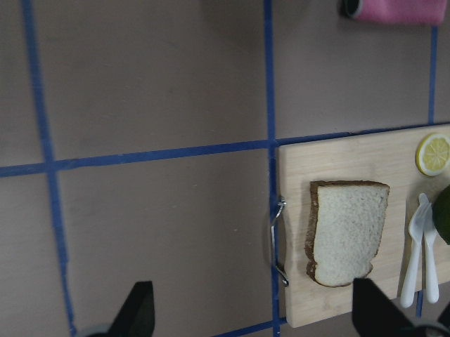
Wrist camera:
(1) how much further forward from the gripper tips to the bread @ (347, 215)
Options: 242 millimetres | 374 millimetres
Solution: 242 millimetres
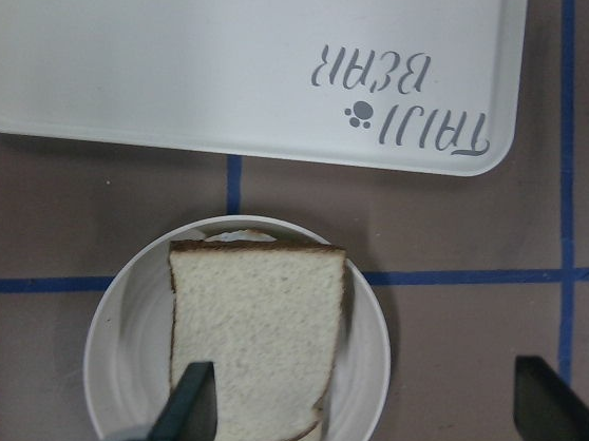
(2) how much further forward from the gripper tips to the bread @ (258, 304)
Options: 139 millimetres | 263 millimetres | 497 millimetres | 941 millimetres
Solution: 139 millimetres
